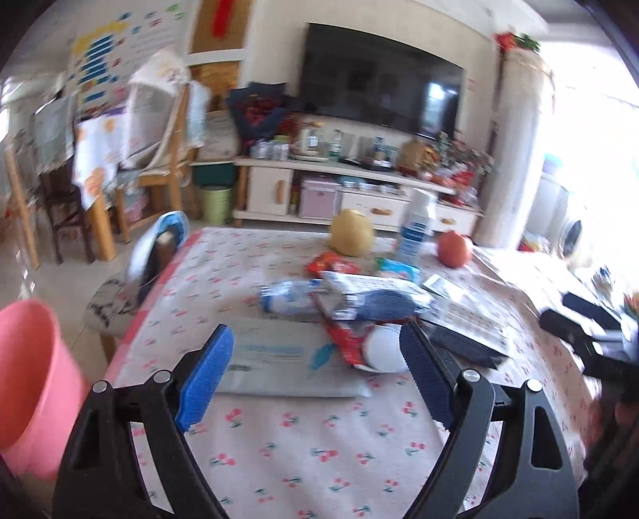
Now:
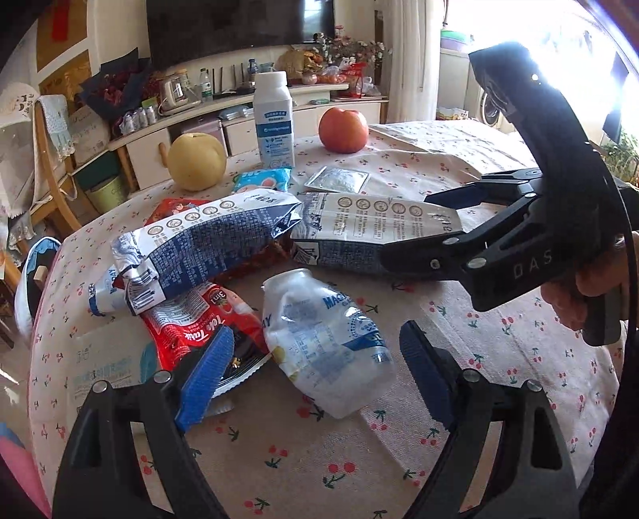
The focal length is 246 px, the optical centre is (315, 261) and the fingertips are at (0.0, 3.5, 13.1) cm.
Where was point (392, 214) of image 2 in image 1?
[475, 322]
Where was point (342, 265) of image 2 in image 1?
[441, 342]
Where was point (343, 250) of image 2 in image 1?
[446, 334]
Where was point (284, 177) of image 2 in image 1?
[414, 274]
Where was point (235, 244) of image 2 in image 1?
[398, 310]
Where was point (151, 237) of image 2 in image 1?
[350, 282]
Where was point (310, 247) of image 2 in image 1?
[429, 326]
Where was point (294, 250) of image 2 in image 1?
[421, 325]
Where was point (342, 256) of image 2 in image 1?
[444, 337]
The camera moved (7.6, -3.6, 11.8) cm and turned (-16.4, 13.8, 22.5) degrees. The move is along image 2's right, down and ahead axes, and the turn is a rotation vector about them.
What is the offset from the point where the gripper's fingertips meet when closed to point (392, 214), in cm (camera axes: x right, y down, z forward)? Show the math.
In image 1: (475, 322)
Lens distortion: too large to triangulate
Depth by eye: about 17.1 cm
Right of the camera: about 5.6 cm
Down from the camera: about -3.4 cm
From the fingertips = (right, down, depth) - fingertips = (5.6, -3.4, 17.1) - (0.0, 3.5, 13.1) = (5.6, -6.9, 4.0) cm
Between the fingers? no
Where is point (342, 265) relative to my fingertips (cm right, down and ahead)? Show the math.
In image 1: (441, 342)
Lens distortion: too large to triangulate
Depth by eye: about 17.3 cm
Right of the camera = (x - centre x) * depth / focal length = (342 - 315) * 17.3 / 246 = 1.9 cm
Down from the camera = (y - centre y) * depth / focal length = (265 - 261) * 17.3 / 246 = 0.3 cm
From the fingertips = (right, down, depth) - fingertips = (1.9, 0.3, 17.3) - (0.0, 3.5, 13.1) = (1.9, -3.2, 4.2) cm
Between the fingers? no
